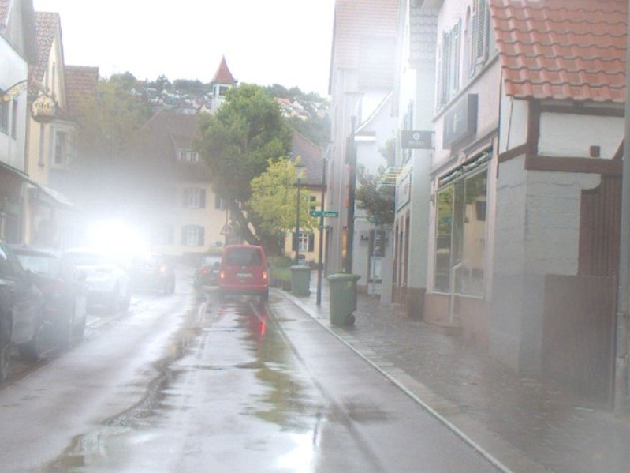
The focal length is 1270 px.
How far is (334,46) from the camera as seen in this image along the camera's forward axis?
258ft

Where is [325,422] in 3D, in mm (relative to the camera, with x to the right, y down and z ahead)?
(92, 1621, 11659)

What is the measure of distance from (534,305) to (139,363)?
5444 mm

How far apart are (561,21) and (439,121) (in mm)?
10638

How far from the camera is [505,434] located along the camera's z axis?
35.3ft

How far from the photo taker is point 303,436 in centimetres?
1088

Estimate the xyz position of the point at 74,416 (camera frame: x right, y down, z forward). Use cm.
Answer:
(-223, 159, 1172)

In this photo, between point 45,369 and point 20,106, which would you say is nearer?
point 45,369

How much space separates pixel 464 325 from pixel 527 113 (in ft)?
22.7

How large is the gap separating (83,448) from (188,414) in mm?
2604

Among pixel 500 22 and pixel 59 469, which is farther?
pixel 500 22

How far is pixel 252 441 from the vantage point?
10.5 metres

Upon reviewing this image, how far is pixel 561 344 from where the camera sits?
1666 cm

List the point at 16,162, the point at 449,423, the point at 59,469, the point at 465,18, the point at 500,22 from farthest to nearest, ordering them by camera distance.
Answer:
the point at 16,162 → the point at 465,18 → the point at 500,22 → the point at 449,423 → the point at 59,469

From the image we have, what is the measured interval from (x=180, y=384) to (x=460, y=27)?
13.4 metres

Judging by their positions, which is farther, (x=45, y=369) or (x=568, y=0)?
(x=568, y=0)

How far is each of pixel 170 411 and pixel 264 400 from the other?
43.8 inches

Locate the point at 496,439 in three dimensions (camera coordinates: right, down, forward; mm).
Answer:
(1488, 1584, 10495)

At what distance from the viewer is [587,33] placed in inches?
740

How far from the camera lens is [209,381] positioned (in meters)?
15.5

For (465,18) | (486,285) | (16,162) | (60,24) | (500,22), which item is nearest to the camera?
(500,22)

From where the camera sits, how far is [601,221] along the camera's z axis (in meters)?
17.5

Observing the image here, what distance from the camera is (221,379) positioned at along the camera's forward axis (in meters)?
15.6
